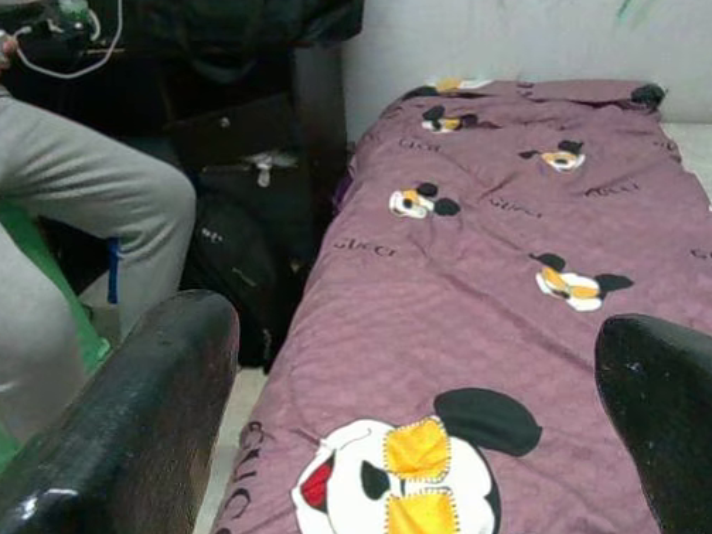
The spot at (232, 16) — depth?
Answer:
109.7 cm.
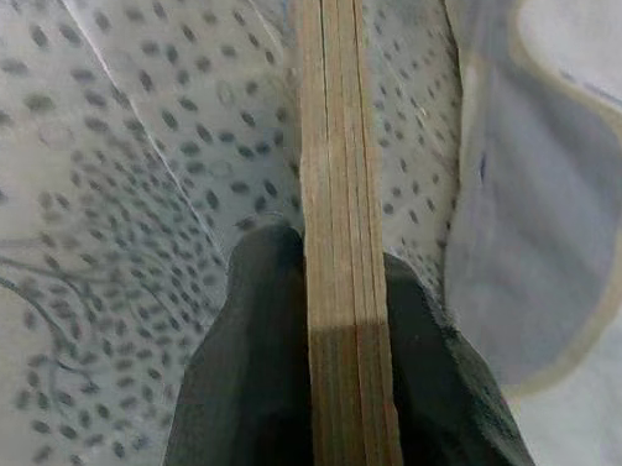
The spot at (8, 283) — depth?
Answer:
14.0 cm.
